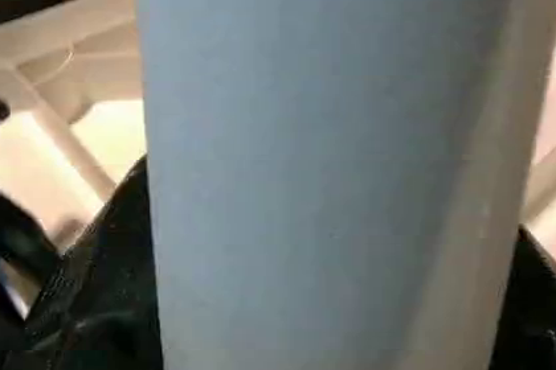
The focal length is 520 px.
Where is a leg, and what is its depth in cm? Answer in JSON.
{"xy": [322, 118], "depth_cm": 5.0}
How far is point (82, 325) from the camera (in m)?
0.063
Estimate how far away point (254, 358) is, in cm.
6.2
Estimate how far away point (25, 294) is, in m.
0.226
